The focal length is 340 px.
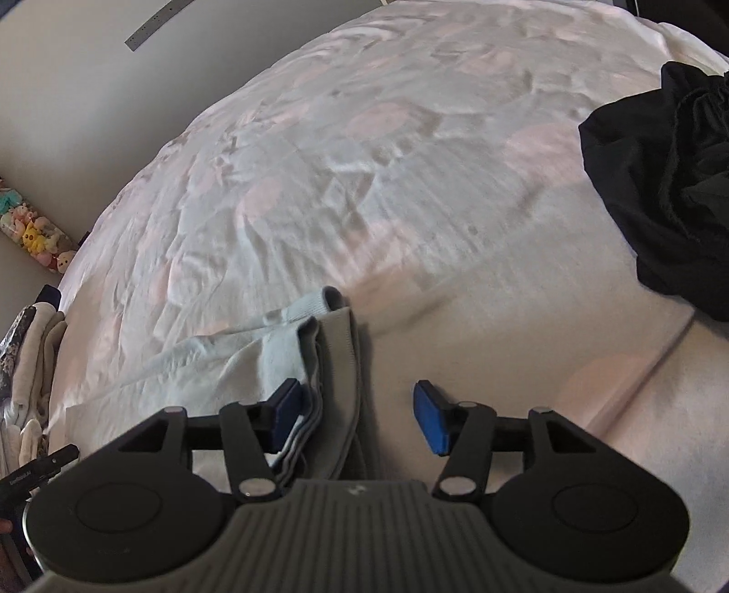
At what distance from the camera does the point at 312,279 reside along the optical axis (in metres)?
0.238

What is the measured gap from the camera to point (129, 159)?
149.9 cm

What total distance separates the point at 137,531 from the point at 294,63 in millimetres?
913

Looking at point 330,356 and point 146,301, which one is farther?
point 146,301

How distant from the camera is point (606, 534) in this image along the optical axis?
3.6 centimetres

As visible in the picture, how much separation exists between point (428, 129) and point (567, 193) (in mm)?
145

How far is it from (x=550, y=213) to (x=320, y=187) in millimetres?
198

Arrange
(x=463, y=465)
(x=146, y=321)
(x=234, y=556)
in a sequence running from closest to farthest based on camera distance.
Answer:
(x=234, y=556) < (x=463, y=465) < (x=146, y=321)

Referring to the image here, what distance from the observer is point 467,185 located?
8.42 inches

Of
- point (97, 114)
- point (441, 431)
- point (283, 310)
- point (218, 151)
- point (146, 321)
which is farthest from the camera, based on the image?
point (97, 114)

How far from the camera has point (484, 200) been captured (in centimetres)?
20.2

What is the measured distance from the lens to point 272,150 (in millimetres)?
390

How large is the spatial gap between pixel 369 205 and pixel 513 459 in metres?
0.200

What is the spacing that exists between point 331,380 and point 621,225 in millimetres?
172

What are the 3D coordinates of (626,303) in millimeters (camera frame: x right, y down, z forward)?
(127, -2, 127)

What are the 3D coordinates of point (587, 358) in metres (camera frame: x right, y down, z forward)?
(0.101, 0.023, 0.127)

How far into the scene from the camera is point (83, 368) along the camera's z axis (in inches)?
15.62

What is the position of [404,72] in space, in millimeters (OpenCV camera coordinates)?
(56, -292, 351)

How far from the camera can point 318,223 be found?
0.879 ft

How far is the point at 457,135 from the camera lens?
0.810 ft

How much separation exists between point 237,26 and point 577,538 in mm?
1945

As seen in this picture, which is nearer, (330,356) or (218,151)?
(330,356)

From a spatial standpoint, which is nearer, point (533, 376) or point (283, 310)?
point (533, 376)
